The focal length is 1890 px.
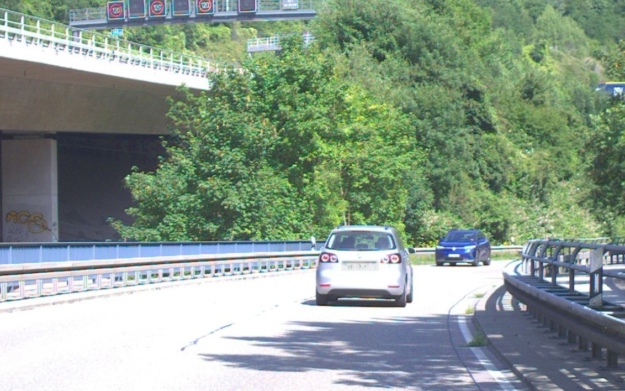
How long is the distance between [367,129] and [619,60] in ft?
73.8

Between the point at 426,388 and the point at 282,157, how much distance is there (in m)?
52.1

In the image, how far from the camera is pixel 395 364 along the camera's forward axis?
2138 cm

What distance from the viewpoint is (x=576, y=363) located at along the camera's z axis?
20.5 m

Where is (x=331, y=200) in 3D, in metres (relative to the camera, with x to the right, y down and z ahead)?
(0.81, 0.21, 79.48)

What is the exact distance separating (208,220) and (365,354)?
45758mm

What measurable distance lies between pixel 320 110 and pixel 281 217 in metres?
5.82

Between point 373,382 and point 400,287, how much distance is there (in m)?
16.4

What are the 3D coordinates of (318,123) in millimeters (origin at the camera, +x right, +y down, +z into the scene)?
(233, -2882, 75841)

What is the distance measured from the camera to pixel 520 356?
21.7m

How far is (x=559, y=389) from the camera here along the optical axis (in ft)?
57.0

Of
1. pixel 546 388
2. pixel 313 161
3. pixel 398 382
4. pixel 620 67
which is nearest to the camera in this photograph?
pixel 546 388

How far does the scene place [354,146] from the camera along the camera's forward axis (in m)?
77.3

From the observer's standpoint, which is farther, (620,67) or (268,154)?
(268,154)

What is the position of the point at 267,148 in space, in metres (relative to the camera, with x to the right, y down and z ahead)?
(-1.63, -1.69, 68.77)

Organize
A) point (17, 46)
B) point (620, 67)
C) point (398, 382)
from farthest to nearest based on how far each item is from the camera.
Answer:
point (17, 46) > point (620, 67) > point (398, 382)

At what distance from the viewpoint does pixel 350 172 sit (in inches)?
3019

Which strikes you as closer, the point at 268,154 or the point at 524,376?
the point at 524,376

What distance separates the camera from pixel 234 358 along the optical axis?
70.6 ft

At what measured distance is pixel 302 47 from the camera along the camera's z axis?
77.0 meters

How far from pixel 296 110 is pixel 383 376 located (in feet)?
180

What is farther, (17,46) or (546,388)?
(17,46)

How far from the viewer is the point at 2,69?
77.9m
